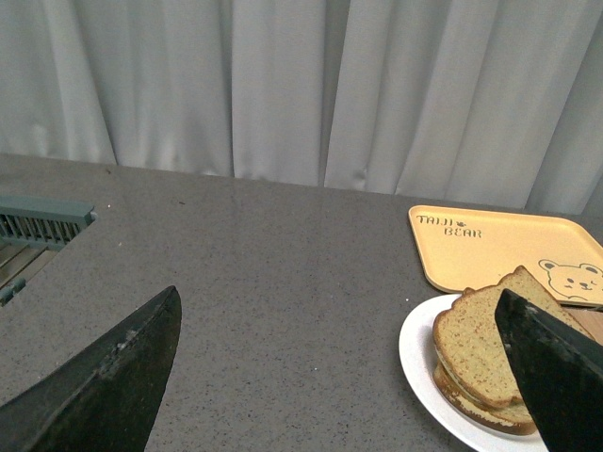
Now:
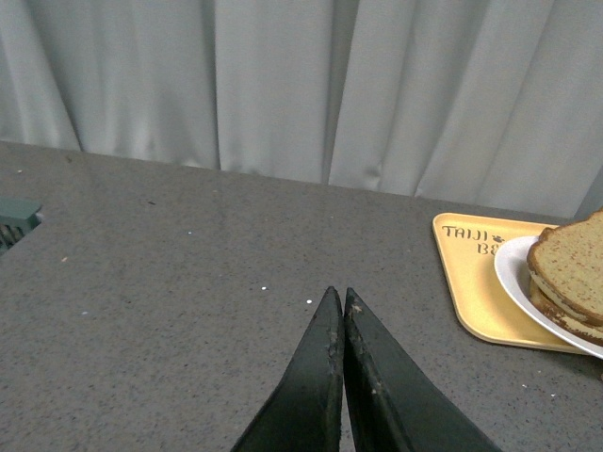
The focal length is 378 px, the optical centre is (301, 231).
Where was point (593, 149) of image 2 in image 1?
[531, 151]
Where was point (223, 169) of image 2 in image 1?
[237, 176]
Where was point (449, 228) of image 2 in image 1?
[422, 217]
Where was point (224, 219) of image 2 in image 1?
[242, 214]
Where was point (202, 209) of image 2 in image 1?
[223, 207]
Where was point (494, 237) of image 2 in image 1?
[457, 223]
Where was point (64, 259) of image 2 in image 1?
[120, 244]
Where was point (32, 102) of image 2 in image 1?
[79, 125]
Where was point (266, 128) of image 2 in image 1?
[272, 142]
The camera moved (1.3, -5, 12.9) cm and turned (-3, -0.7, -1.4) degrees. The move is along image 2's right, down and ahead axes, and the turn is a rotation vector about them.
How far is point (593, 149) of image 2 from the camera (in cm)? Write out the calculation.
In image 1: (531, 151)
Lens distortion: small
With the camera's turn undone = (531, 151) rotated by (3, 0.7, 1.4) degrees = (542, 135)
Shift in x = 542 − 593 = -51 px
Pixels from centre = 542 − 301 = 241 px
Depth = (focal length × move right − pixels from centre × move ahead) / shift = (378 × 1.3 − 241 × 12.9) / (-51) = (491.4 − 3108.9) / (-51) = -2617.5 / (-51) = 51.3 cm
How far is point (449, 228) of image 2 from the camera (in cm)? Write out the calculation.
In image 1: (422, 217)
Lens distortion: small
With the camera's turn undone = (422, 217) rotated by (3, 0.7, 1.4) degrees = (428, 200)
Shift in y = 200 − 228 = -28 px
Pixels from centre = 200 − 231 = -31 px
Depth = (focal length × move down − pixels from centre × move ahead) / shift = (378 × (-5) − (-31) × 12.9) / (-28) = (-1890 − (-399.9)) / (-28) = -1490.1 / (-28) = 53.2 cm
